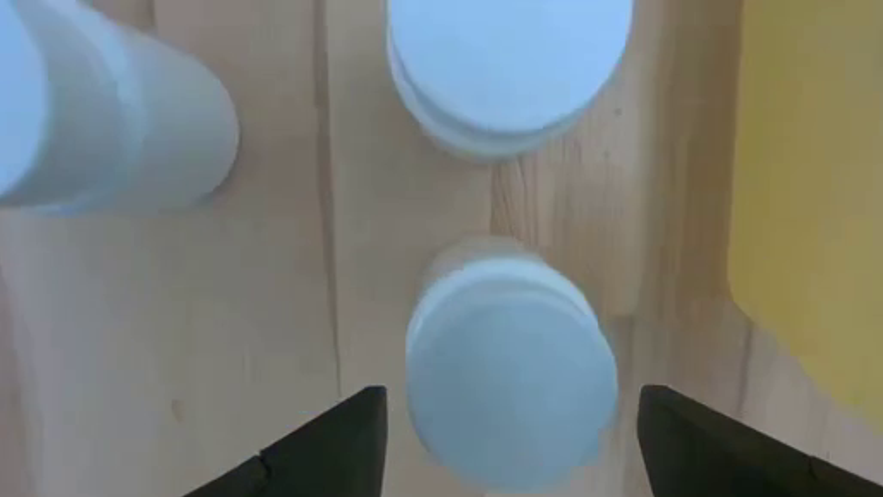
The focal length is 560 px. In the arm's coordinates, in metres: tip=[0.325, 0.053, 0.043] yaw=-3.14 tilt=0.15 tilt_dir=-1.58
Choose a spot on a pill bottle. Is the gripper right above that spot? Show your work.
Pill bottle: at (511, 377)
Spot straight below the gripper: (515, 405)
Error right in the image ≈ -0.003 m
Error up in the image ≈ 0.011 m
Image right, in the arm's axes = (cos(yaw), sin(yaw)) = (cos(-3.14), sin(-3.14)) = (-1.000, -0.002)
Image up, in the arm's axes = (-sin(yaw), cos(yaw)) = (0.002, -1.000)
Move = error right × image right + error up × image up = -0.003 × (-1.000, -0.002) + 0.011 × (0.002, -1.000) = (0.003, -0.011) m
Goal = tip + move = (0.325, 0.053) + (0.003, -0.011) = (0.328, 0.042) m
Length of the move = √(0.003² + (-0.011)²) = 0.011 m
Lined up (within 0.02 m)? 0.011 < 0.02, so yes
